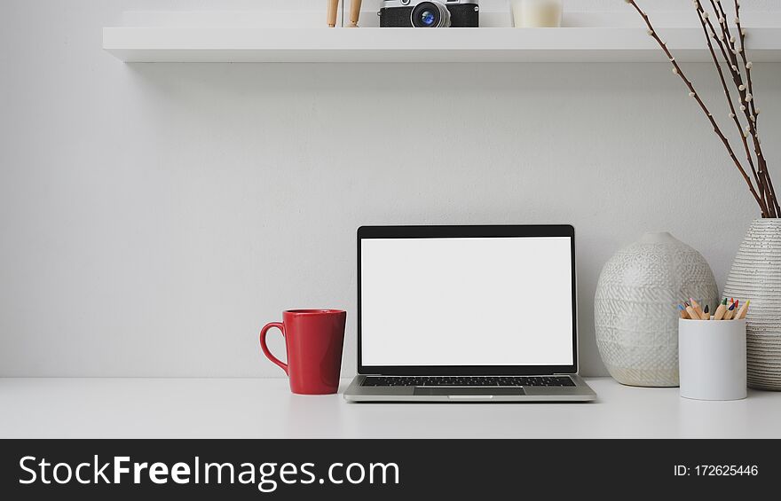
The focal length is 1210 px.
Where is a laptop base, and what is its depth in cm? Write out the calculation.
Position in the image: (469, 393)
Endpoints: (344, 393), (595, 393)
Span in the image = 595 − 344 = 251 px
Physical span ≈ 30.9 cm
Depth = focal length × physical span ÷ span in the image = 1210 × 30.9 ÷ 251 = 149.0 cm
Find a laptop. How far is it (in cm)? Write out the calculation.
Position in the image: (467, 316)
Endpoints: (358, 312), (577, 319)
Span in the image = √((577 − 358)² + (319 − 312)²) = 219 px
Physical span ≈ 29.6 cm
Depth = focal length × physical span ÷ span in the image = 1210 × 29.6 ÷ 219 = 163.5 cm
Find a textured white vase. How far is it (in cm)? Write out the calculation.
Position in the image: (647, 307)
Endpoints: (624, 383), (670, 236)
Span in the image = √((670 − 624)² + (383 − 236)²) = 154 px
Physical span ≈ 20.3 cm
Depth = focal length × physical span ÷ span in the image = 1210 × 20.3 ÷ 154 = 159.5 cm
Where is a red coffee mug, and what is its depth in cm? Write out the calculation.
Position in the image: (311, 348)
Endpoints: (306, 309), (315, 394)
Span in the image = √((315 − 306)² + (394 − 309)²) = 85 px
Physical span ≈ 10.9 cm
Depth = focal length × physical span ÷ span in the image = 1210 × 10.9 ÷ 85 = 155.2 cm
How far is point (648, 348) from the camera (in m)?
1.576
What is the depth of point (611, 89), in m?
1.705
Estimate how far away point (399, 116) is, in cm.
171.2
